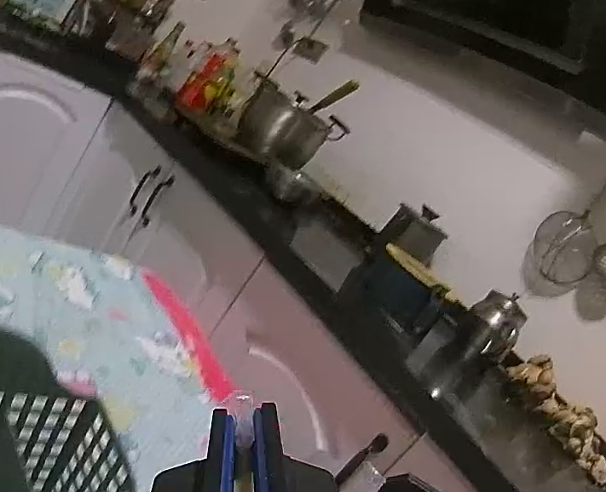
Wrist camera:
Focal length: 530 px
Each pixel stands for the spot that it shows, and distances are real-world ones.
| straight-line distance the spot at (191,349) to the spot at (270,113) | 757 mm |
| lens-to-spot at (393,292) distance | 825 mm |
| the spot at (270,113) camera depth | 1277 mm |
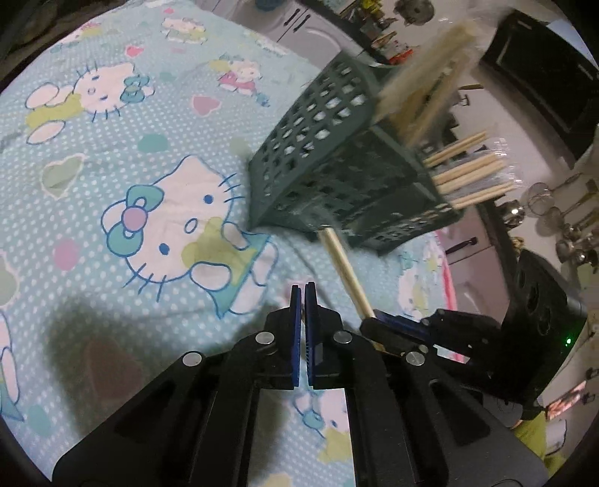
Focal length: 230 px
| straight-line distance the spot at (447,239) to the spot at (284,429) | 625 mm |
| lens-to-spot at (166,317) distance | 99 mm |
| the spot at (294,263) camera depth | 169 mm |
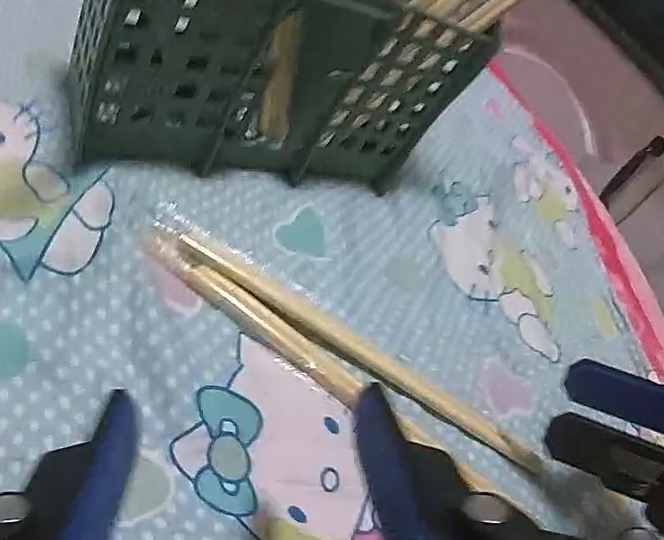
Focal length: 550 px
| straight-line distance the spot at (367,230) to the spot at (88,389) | 161 mm |
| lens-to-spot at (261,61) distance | 209 mm |
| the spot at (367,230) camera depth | 274 mm |
